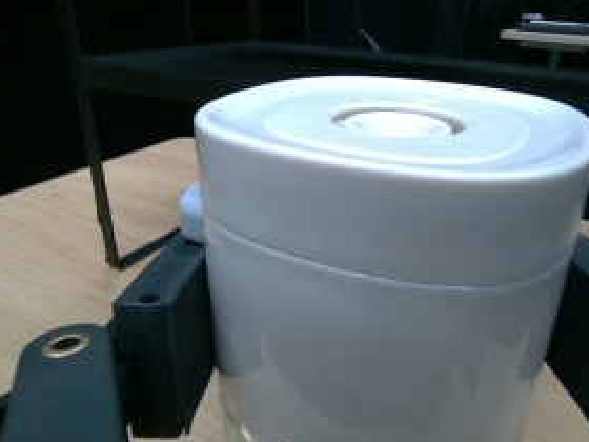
What's the camera's distance to the point at 306,30?
49 inches.
Can you tell if the point at 148,68 is more than 20 inches away from the camera? True or false?
False.
Camera distance of the point at 318,13?
52 inches.
Seen from the camera, which is farther off, the point at 144,369 or the point at 421,17?
The point at 421,17.
how far away is the point at 22,226 from the camera in this shot
19 inches.
Distance from the point at 144,369 to the point at 306,30?
51 inches.
What depth does the camera see the point at 112,266 at?
16 inches.
